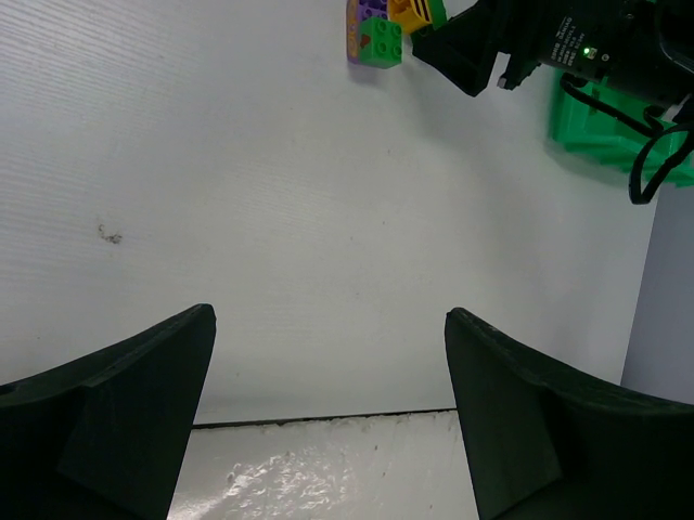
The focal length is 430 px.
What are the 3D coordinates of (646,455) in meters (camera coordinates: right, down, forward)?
(0.037, 0.023, 0.052)

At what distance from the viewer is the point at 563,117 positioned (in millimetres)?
508

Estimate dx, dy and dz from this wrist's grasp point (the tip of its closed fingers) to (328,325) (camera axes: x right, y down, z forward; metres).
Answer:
(-0.008, 0.037, 0.241)

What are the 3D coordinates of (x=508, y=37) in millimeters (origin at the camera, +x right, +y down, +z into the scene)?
(123, -171, 313)

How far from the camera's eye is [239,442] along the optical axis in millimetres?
356

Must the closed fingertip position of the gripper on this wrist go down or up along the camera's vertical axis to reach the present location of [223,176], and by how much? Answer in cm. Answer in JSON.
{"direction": "up", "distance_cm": 8.6}

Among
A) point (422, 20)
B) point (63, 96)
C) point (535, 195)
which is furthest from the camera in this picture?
point (535, 195)

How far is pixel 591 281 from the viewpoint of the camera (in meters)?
0.633

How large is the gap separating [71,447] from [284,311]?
11.51 inches

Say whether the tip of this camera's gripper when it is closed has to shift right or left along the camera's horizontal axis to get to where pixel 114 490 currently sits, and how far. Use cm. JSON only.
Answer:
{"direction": "left", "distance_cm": 4.1}

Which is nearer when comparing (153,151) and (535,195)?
(153,151)

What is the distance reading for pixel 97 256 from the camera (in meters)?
0.283

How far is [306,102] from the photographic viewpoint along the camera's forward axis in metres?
0.351

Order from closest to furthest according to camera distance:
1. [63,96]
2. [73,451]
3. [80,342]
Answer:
1. [73,451]
2. [63,96]
3. [80,342]

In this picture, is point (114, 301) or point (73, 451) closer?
point (73, 451)

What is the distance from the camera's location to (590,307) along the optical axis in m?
0.641

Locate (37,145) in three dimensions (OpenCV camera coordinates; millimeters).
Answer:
(-189, -75, 258)

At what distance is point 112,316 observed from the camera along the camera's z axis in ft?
0.962

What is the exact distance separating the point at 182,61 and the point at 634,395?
323 millimetres

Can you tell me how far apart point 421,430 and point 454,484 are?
108 mm

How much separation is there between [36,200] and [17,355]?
9.9cm

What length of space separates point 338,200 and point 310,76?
0.106m

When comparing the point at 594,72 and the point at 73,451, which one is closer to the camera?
the point at 73,451

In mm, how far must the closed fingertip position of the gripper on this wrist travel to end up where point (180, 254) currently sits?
201

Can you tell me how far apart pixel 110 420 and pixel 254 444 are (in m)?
0.307

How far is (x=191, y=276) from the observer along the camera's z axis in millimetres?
319

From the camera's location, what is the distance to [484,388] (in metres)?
0.108
